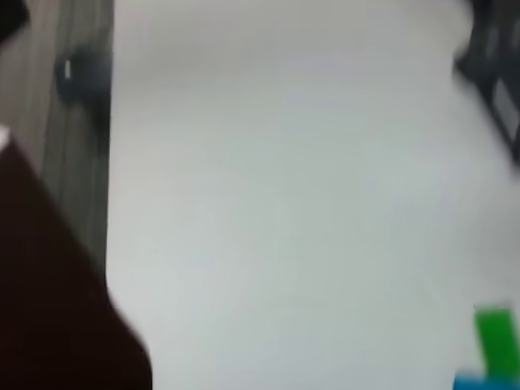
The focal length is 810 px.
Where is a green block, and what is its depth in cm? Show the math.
Location: (496, 326)
Edges: (482, 348), (518, 339)
Size in the image = sqrt((518 - 482)^2 + (348 - 339)^2) = 37 px
Physical size ≈ 1.6 cm
Depth = focal length * physical size / size in the image = 810 * 1.6 / 37 = 35.0 cm
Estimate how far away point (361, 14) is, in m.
0.49
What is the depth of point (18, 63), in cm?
162.5
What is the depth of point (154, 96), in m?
0.48
